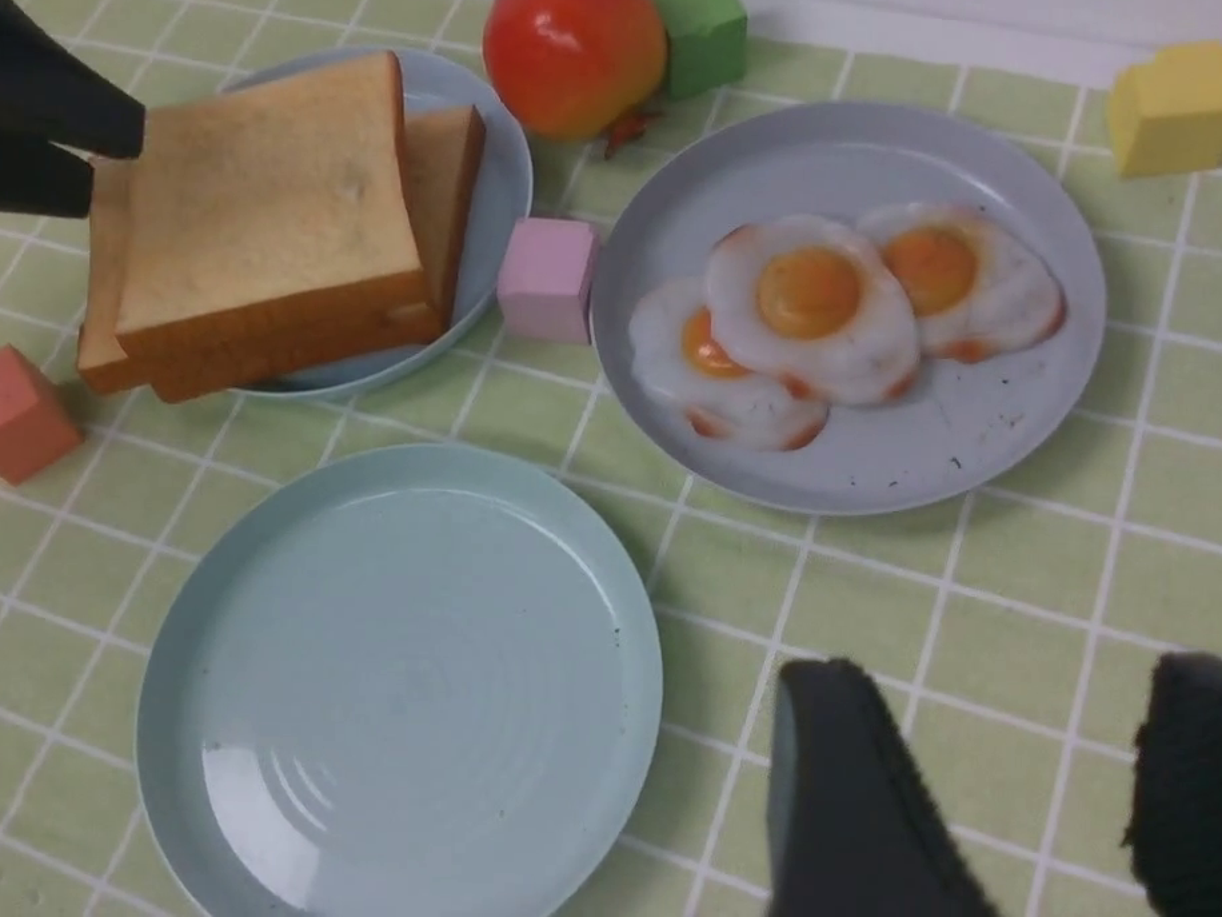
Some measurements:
Query: How broad is the egg at pixel 977,280?
Result: Roughly 4.8 cm.
Query: Give the depth of the egg at pixel 977,280 relative to the camera.
Result: Roughly 46.1 cm.
